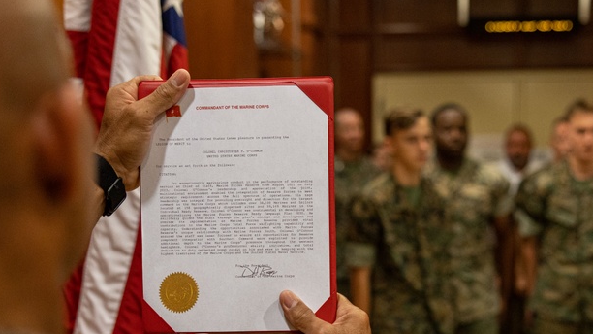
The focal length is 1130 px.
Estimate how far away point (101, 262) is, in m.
1.772
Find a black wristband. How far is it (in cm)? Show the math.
Position in the image: (109, 185)
Edge pixels: (98, 154), (115, 211)
Size in the image = sqrt((115 - 98)^2 + (211 - 154)^2) = 59 px
Real size: about 6.9 cm
Distance from the camera = focal length * real size / size in the image = 1130 * 6.9 / 59 = 132.2 cm
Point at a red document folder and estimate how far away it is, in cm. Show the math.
Position in the image: (218, 289)
Edge pixels: (208, 330), (265, 80)
Size in the image = sqrt((265 - 208)^2 + (330 - 80)^2) = 256 px
Real size: about 30.2 cm
Distance from the camera = focal length * real size / size in the image = 1130 * 30.2 / 256 = 133.3 cm
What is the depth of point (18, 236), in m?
0.919
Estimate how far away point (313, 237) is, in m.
1.327
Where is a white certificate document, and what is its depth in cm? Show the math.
Position in the image: (239, 207)
Edge pixels: (208, 331), (268, 79)
Size in the image = sqrt((268 - 208)^2 + (331 - 79)^2) = 259 px
Real size: about 30.4 cm
Distance from the camera = focal length * real size / size in the image = 1130 * 30.4 / 259 = 132.6 cm
